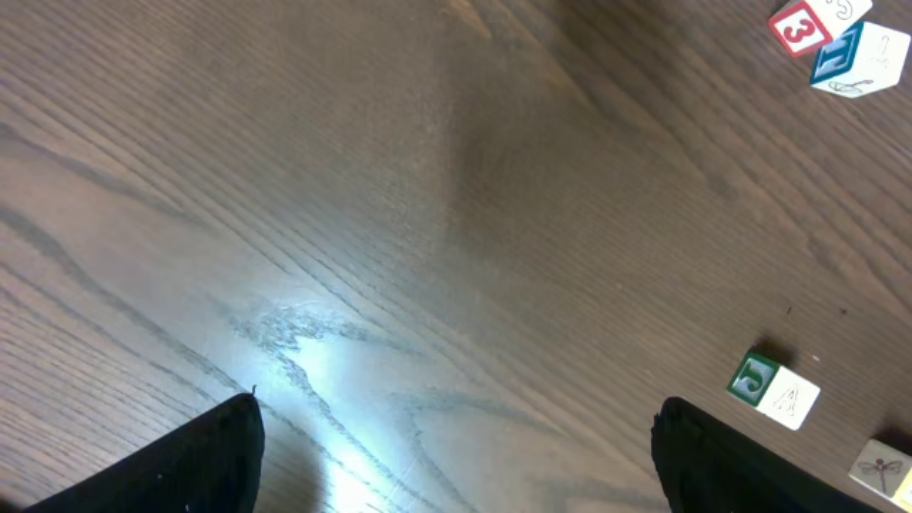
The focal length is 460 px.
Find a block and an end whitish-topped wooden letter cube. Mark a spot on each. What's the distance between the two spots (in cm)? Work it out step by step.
Block: pixel (780, 394), depth ~ 26.9 cm
End whitish-topped wooden letter cube: pixel (808, 22), depth ~ 26.3 cm
Gap across the image ~ 21.6 cm
Depth gap = 26.9 - 26.3 = 0.6 cm
Distance = sqrt(gap across the image**2 + depth gap**2) = sqrt(21.6**2 + 0.6**2) = 21.6 cm
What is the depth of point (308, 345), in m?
0.28
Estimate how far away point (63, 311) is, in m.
0.26
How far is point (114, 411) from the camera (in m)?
0.27
